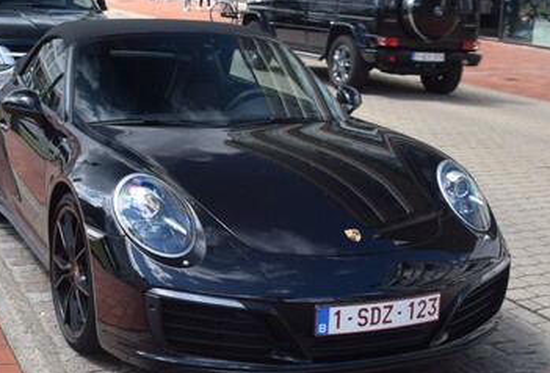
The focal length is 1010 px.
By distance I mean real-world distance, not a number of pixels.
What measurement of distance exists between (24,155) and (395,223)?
220 cm

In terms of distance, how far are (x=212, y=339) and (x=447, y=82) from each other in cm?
1252

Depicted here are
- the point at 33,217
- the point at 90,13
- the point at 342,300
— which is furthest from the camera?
the point at 90,13

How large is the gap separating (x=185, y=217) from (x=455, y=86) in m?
12.3

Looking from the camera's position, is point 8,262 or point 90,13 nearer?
point 8,262

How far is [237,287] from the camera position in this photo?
3718mm

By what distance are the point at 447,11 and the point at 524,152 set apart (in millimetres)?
4681

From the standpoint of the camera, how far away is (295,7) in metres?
16.4

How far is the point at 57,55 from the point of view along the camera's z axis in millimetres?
5478

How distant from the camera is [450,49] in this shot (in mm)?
15040

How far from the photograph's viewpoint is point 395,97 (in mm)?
15056

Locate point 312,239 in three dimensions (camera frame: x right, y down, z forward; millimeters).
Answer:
(147, 206, 3944)

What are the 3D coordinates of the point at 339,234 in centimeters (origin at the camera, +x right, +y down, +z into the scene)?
(25, 19, 400)

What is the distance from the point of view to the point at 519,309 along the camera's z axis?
213 inches

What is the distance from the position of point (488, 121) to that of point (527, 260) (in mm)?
6925

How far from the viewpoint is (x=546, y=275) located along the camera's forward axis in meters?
6.11

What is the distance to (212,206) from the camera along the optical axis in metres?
4.04

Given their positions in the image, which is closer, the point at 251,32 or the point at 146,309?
the point at 146,309

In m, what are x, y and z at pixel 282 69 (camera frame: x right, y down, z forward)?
(0.04, -0.65, 5.59)

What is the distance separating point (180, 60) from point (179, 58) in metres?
0.01

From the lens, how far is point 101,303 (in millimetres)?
4018

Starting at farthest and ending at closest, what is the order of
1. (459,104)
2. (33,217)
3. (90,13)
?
1. (459,104)
2. (90,13)
3. (33,217)

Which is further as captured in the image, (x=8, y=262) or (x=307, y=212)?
(x=8, y=262)
